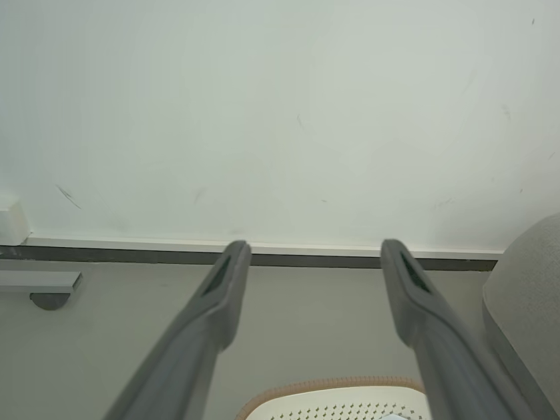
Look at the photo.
The z-distance from the camera to the point at 378,80 is 24 inches.
The point at 488,246 appears at a camera distance of 33 inches.
Of the pair the point at 56,393 and the point at 41,259, the one farther out is the point at 41,259.
The 3D distance between the point at 536,131 and the point at 56,393 comes to 42 inches.
In camera coordinates, the point at 271,240 has a depth of 32 inches.
From where the picture was taken, the point at 292,120 is about 26 inches away.
The estimated distance from the point at 271,240 to the point at 41,259 is 21 inches.
